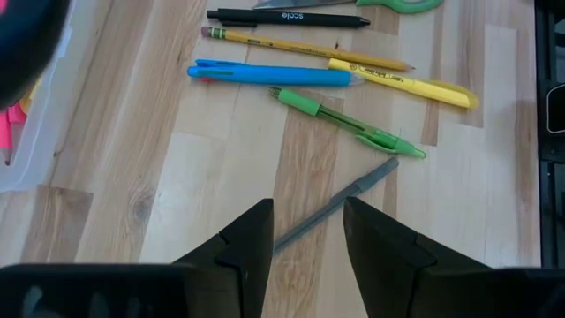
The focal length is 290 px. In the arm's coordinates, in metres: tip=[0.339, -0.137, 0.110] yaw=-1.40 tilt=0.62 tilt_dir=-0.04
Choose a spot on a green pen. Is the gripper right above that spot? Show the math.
Green pen: at (372, 136)
Going straight down, the gripper lands at: (276, 224)
Error right in the image ≈ 0.078 m
Error up in the image ≈ 0.071 m
Image right, in the arm's axes = (cos(yaw), sin(yaw)) = (cos(-1.40), sin(-1.40)) = (0.170, -0.985)
Image up, in the arm's axes = (-sin(yaw), cos(yaw)) = (0.985, 0.170)
Move = error right · image right + error up · image up = 0.078 · (0.170, -0.985) + 0.071 · (0.985, 0.170) = (0.083, -0.065) m
Target = tip + move = (0.339, -0.137) + (0.083, -0.065) = (0.422, -0.202) m
Distance to move = √(0.083² + (-0.065)²) = 0.105 m
Lined up (within 0.02 m)? 0.105 ≥ 0.02, so no
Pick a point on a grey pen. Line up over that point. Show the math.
Grey pen: at (364, 184)
Going straight down, the gripper lands at: (276, 224)
Error right in the image ≈ 0.071 m
Error up in the image ≈ 0.031 m
Image right, in the arm's axes = (cos(yaw), sin(yaw)) = (cos(-1.40), sin(-1.40)) = (0.170, -0.985)
Image up, in the arm's axes = (-sin(yaw), cos(yaw)) = (0.985, 0.170)
Move = error right · image right + error up · image up = 0.071 · (0.170, -0.985) + 0.031 · (0.985, 0.170) = (0.043, -0.065) m
Target = tip + move = (0.339, -0.137) + (0.043, -0.065) = (0.382, -0.202) m
Distance to move = √(0.043² + (-0.065)²) = 0.078 m
Lined up before the move (within 0.02 m)? 0.078 ≥ 0.02, so no
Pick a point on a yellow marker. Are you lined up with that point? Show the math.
Yellow marker: at (444, 92)
Going straight down, the gripper lands at: (276, 224)
Error right in the image ≈ 0.146 m
Error up in the image ≈ 0.112 m
Image right, in the arm's axes = (cos(yaw), sin(yaw)) = (cos(-1.40), sin(-1.40)) = (0.170, -0.985)
Image up, in the arm's axes = (-sin(yaw), cos(yaw)) = (0.985, 0.170)
Move = error right · image right + error up · image up = 0.146 · (0.170, -0.985) + 0.112 · (0.985, 0.170) = (0.135, -0.125) m
Target = tip + move = (0.339, -0.137) + (0.135, -0.125) = (0.474, -0.262) m
Distance to move = √(0.135² + (-0.125)²) = 0.184 m
Lined up (within 0.02 m)? 0.184 ≥ 0.02, so no
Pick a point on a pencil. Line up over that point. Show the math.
Pencil: at (210, 32)
Going straight down, the gripper lands at: (276, 224)
Error right in the image ≈ -0.059 m
Error up in the image ≈ 0.159 m
Image right, in the arm's axes = (cos(yaw), sin(yaw)) = (cos(-1.40), sin(-1.40)) = (0.170, -0.985)
Image up, in the arm's axes = (-sin(yaw), cos(yaw)) = (0.985, 0.170)
Move = error right · image right + error up · image up = -0.059 · (0.170, -0.985) + 0.159 · (0.985, 0.170) = (0.147, 0.085) m
Target = tip + move = (0.339, -0.137) + (0.147, 0.085) = (0.486, -0.052) m
Distance to move = √(0.147² + 0.085²) = 0.170 m
Lined up before the move (within 0.02 m)? 0.170 ≥ 0.02, so no
